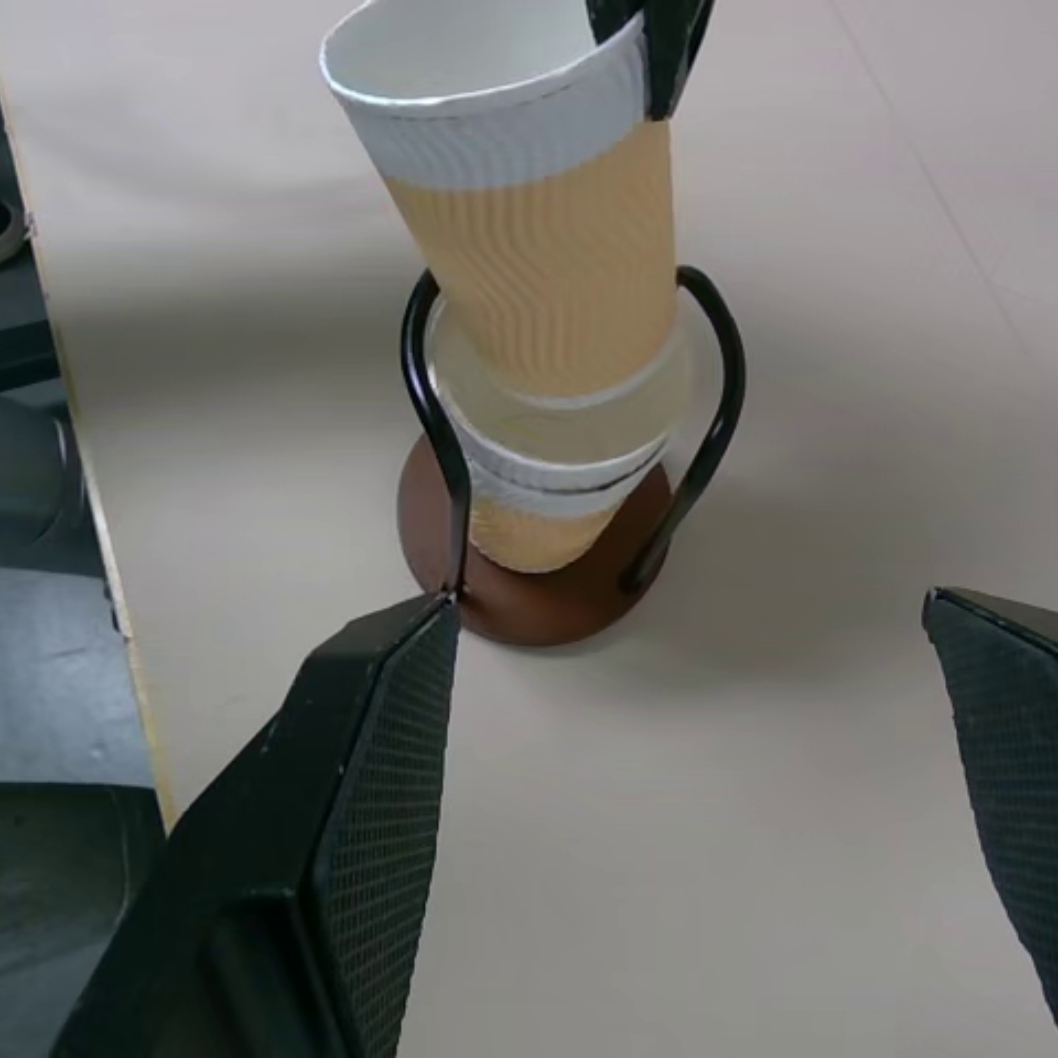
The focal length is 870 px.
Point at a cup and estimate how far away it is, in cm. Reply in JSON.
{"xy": [521, 159], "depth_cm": 14.5}
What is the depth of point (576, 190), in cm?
15.4
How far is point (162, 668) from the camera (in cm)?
30.5
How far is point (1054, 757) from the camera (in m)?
0.08
